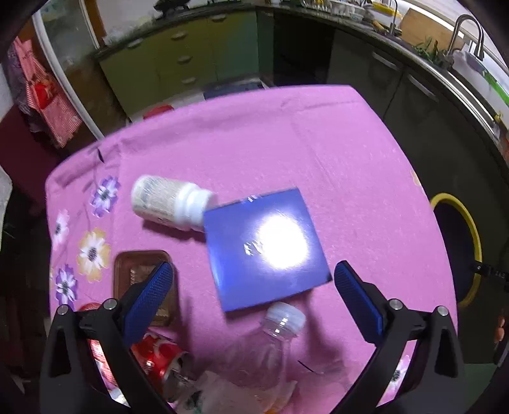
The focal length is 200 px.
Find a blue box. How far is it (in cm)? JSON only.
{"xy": [265, 246], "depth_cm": 12.3}
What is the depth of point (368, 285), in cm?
7.8
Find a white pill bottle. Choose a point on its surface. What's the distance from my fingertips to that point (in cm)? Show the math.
Where the fingertips would meet: pixel (252, 260), depth ≈ 13.1 cm
White pill bottle: pixel (170, 206), depth ≈ 16.7 cm
Forward = object depth - fingertip depth = 16.7 - 13.1 = 3.6 cm
Right of the fingertips ≈ -7.4 cm
Down from the fingertips ≈ -3.7 cm
Straight-line distance = √(forward² + right² + down²) = √(3.6² + (-7.4)² + (-3.7)²) = 9.0 cm
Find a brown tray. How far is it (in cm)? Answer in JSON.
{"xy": [140, 271], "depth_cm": 17.1}
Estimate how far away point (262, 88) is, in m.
1.529
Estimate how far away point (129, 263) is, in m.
0.168
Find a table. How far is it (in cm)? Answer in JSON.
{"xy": [334, 153], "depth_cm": 23.1}
